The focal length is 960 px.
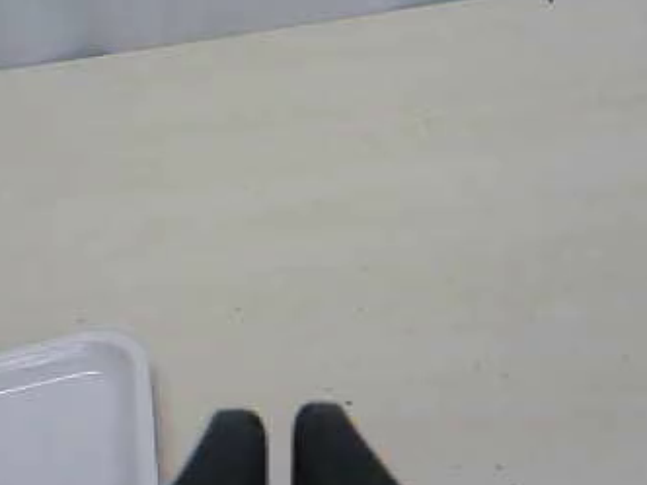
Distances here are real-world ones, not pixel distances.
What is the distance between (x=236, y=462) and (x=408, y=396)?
0.28 meters

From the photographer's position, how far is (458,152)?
20.16 inches

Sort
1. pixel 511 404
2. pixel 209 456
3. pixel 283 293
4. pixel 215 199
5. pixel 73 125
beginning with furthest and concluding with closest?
pixel 73 125 > pixel 215 199 > pixel 283 293 > pixel 511 404 > pixel 209 456

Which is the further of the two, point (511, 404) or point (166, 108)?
point (166, 108)

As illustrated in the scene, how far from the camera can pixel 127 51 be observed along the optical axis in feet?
2.20

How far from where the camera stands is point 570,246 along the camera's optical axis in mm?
436

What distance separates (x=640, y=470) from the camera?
334mm

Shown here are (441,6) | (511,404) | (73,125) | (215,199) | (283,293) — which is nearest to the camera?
(511,404)

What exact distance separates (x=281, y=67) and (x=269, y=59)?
16 millimetres

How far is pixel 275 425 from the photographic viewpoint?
0.37 m

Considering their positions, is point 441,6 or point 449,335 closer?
point 449,335

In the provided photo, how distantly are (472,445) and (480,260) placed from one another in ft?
0.36

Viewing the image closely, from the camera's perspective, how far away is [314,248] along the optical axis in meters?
0.46

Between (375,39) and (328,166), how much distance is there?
0.508 ft

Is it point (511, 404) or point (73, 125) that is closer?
point (511, 404)

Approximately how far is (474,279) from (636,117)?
155mm

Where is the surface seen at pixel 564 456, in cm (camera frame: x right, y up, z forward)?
(8.3, -7.4, 34.2)

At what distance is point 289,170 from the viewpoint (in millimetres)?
519

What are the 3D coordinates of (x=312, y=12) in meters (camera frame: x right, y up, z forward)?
(-0.008, 0.158, 0.663)

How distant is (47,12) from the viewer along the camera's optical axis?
2.130 feet

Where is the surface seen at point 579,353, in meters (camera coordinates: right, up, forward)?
(0.098, -0.043, 0.382)

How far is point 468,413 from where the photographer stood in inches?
14.29

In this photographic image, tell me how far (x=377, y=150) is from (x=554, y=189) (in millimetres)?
99
